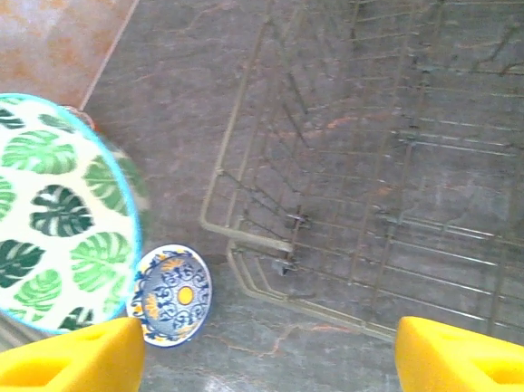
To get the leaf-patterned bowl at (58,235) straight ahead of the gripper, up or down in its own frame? Go down.
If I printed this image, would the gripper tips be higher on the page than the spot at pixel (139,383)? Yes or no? Yes.
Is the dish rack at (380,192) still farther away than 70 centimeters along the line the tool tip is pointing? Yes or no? No.
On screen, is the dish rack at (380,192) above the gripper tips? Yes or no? Yes.
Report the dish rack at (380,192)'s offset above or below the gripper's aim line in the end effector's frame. Go 10.8 centimeters down.
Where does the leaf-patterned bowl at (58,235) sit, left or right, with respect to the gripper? Left, as far as I can tell.
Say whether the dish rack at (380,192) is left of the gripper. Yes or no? No.
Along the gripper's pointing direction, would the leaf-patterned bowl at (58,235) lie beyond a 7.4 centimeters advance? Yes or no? Yes.
